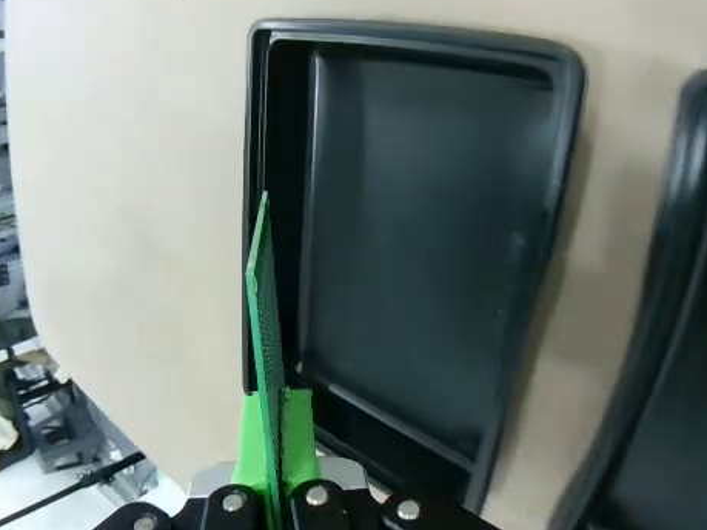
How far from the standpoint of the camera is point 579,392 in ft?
0.637

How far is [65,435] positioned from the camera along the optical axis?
3.070 m

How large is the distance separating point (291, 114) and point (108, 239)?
252 mm

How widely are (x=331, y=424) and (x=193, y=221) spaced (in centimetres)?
15.2

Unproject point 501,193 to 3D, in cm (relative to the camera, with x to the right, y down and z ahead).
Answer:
(5.4, -2.6, 19.7)

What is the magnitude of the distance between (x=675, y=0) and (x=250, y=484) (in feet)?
0.589

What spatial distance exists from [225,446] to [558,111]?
1.046ft

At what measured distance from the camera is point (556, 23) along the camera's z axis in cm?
16.7

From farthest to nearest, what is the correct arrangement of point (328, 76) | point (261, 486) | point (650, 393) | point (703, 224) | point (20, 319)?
point (20, 319)
point (328, 76)
point (650, 393)
point (703, 224)
point (261, 486)

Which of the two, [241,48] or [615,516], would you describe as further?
[241,48]

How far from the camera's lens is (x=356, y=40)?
0.611 feet

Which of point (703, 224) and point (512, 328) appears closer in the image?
point (703, 224)

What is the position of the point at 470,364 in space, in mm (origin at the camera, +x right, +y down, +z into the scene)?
(49, 41, 224)

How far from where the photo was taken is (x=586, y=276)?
0.602 ft

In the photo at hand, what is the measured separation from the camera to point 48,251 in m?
0.522

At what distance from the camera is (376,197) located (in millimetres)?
234

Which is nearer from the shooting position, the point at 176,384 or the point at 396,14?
the point at 396,14

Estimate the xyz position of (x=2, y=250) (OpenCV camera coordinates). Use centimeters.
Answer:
(-139.8, -7.0, 191.9)

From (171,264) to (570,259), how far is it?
10.29 inches

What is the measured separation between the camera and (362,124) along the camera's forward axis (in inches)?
9.04

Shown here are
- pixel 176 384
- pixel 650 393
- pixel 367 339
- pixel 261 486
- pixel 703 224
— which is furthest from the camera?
pixel 176 384

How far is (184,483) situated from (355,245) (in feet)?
1.016

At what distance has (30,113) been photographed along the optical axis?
1.563 feet
